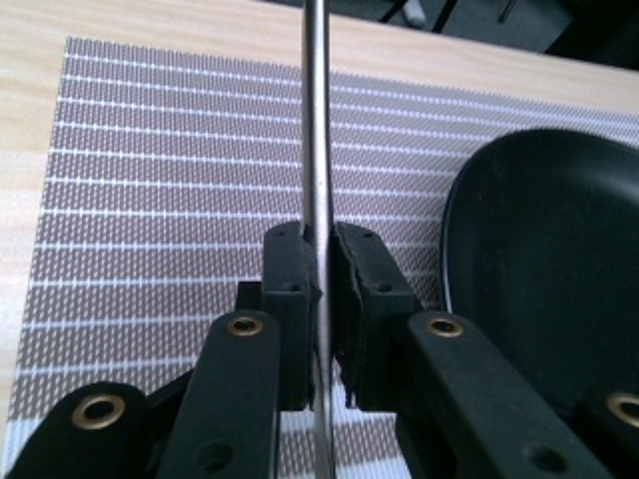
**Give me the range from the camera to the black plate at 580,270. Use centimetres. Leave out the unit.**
19.0

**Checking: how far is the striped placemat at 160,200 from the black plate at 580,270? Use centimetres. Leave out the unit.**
17.2

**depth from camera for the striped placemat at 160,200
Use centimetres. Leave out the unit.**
14.8

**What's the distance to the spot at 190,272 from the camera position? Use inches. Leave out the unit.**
5.4

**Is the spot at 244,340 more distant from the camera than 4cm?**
yes

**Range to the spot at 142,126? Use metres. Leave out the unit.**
0.162

